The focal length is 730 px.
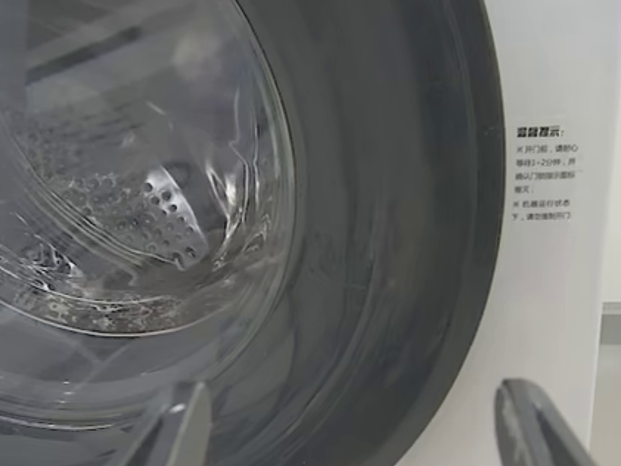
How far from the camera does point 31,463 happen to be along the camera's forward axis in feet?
1.438

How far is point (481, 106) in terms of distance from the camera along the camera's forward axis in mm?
325

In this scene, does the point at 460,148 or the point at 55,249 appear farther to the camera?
the point at 55,249

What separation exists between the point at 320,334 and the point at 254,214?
0.238ft

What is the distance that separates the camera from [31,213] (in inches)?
17.72

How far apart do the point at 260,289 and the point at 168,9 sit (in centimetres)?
14.1

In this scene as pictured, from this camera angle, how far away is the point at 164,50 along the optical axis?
1.288 ft

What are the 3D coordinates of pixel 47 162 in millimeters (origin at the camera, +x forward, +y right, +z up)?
(438, -145, 37)

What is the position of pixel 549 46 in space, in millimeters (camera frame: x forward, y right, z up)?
(342, 108, 83)

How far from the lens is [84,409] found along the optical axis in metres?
0.437

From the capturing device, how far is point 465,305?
0.352 meters

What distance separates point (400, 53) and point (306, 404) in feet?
0.610

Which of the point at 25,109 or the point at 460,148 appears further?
the point at 25,109

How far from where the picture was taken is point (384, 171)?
0.351 metres

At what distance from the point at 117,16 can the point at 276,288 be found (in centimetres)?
15.2

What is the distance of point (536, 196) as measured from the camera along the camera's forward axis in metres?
0.363

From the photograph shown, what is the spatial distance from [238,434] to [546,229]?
0.670ft

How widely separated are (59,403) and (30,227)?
10.5cm

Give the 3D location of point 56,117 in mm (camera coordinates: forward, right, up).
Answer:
(426, -135, 60)

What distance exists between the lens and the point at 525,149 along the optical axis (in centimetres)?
35.7

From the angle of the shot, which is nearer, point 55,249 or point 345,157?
point 345,157
